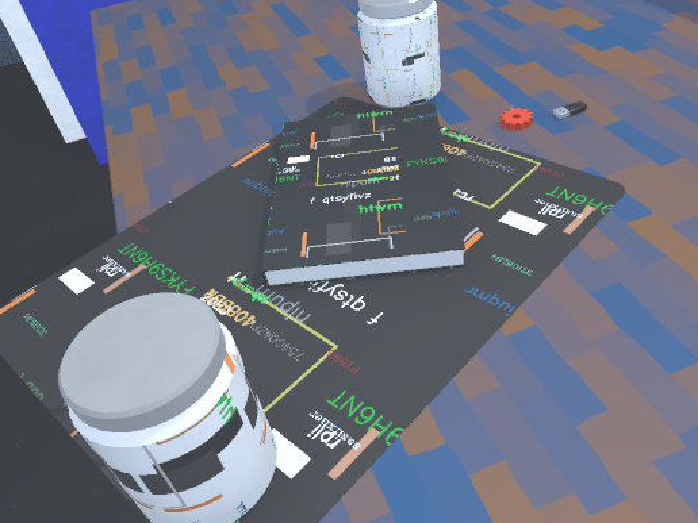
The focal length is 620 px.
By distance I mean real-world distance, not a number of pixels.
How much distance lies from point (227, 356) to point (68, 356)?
0.077 metres

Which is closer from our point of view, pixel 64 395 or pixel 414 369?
pixel 64 395

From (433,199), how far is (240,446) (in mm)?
280

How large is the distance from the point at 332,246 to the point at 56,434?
1102 mm

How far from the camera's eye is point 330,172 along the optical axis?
57.7 centimetres

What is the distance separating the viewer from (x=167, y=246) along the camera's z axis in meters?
0.561

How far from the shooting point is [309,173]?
0.581m

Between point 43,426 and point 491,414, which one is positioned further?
point 43,426

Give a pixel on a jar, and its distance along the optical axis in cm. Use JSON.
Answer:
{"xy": [171, 411], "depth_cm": 28.4}

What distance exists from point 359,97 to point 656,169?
332 millimetres

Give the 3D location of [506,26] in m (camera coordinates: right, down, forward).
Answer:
(0.205, -0.305, 0.809)

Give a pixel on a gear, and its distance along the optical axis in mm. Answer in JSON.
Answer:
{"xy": [516, 119], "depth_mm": 620}

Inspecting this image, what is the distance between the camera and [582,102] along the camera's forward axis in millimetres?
630

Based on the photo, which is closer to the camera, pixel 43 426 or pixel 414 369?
pixel 414 369

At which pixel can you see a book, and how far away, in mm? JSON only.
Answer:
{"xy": [361, 199], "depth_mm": 539}

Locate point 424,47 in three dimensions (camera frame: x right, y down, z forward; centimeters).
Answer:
(7.7, -21.9, 64.1)

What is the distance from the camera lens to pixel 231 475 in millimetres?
328

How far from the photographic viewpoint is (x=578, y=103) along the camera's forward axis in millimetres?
628

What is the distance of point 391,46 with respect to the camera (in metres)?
0.634

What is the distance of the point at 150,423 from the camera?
0.928 ft
